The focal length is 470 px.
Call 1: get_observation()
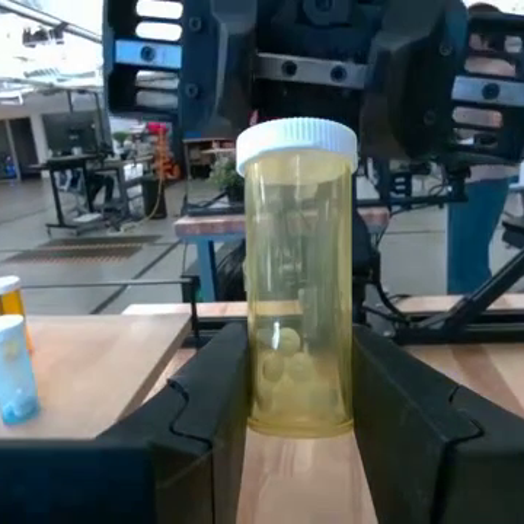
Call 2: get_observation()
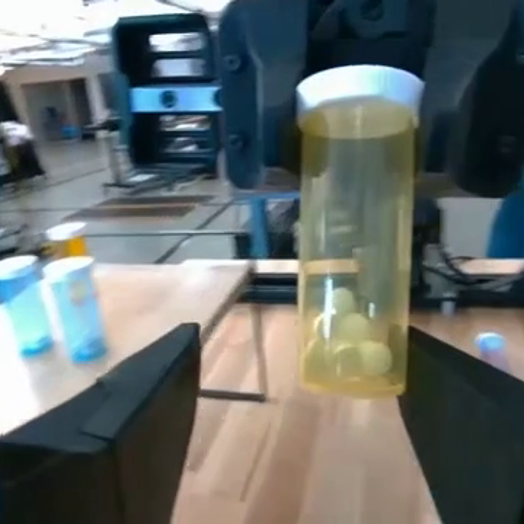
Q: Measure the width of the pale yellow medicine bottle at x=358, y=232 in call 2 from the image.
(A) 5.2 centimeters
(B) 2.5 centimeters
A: (B) 2.5 centimeters
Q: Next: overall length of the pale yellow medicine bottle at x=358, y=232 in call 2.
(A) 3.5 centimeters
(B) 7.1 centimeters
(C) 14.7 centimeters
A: (B) 7.1 centimeters
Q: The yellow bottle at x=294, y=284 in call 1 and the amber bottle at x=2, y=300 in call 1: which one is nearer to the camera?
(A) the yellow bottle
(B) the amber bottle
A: (A) the yellow bottle
